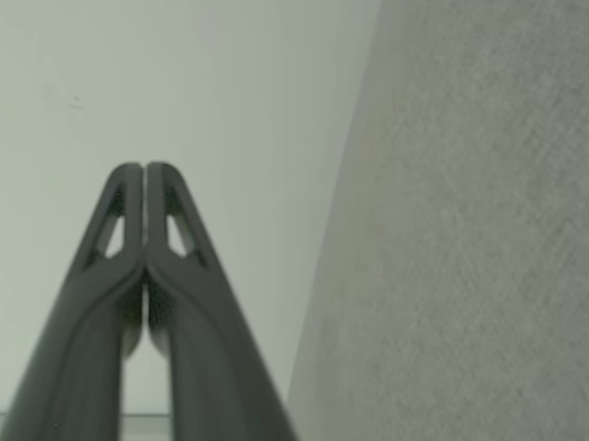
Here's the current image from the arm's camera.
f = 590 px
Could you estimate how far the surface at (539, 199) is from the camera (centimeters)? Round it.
approx. 23 cm

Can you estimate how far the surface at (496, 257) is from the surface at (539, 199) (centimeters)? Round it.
approx. 3 cm

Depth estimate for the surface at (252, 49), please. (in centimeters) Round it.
approx. 60 cm

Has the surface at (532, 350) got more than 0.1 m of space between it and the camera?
yes

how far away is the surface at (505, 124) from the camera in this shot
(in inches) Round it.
approx. 9 in

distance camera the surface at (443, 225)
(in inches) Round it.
approx. 11 in

